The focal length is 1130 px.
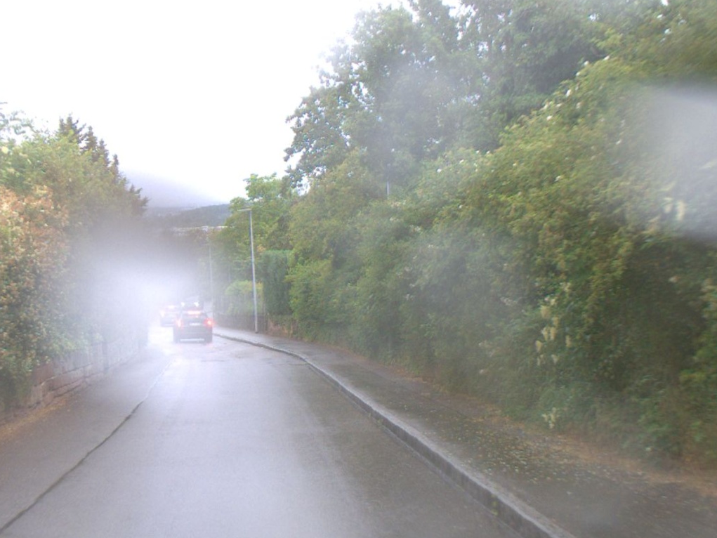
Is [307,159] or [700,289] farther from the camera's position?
[307,159]

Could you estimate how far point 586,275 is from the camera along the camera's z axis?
9.90m

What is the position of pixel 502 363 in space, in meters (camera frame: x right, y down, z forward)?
(1.84, 1.16, 14.71)

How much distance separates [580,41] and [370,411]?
7.09 metres

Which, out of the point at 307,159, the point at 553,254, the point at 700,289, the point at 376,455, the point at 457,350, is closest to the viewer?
the point at 700,289

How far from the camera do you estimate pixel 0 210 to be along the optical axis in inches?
551

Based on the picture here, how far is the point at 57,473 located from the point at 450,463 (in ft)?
13.1

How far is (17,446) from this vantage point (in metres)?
13.9

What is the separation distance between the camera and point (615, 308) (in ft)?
36.3

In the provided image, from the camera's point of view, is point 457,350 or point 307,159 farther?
point 307,159

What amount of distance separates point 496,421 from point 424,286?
173 inches

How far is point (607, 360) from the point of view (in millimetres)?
11225

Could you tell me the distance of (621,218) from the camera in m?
9.70

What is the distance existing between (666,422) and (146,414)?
10.7 meters

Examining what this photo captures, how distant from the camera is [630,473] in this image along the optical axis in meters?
9.55

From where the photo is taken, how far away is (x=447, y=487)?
34.6ft

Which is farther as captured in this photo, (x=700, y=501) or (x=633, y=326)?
(x=633, y=326)

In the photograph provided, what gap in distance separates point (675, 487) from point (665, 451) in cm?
43

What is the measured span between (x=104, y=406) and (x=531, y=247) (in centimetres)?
1133

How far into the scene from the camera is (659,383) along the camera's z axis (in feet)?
30.7

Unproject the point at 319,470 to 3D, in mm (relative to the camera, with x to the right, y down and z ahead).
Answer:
(-410, 2023, 11842)

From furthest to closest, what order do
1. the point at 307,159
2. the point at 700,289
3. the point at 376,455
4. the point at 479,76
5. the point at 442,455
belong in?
the point at 307,159, the point at 479,76, the point at 376,455, the point at 442,455, the point at 700,289

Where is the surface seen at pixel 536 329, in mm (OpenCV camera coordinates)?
(2139, 700, 13819)
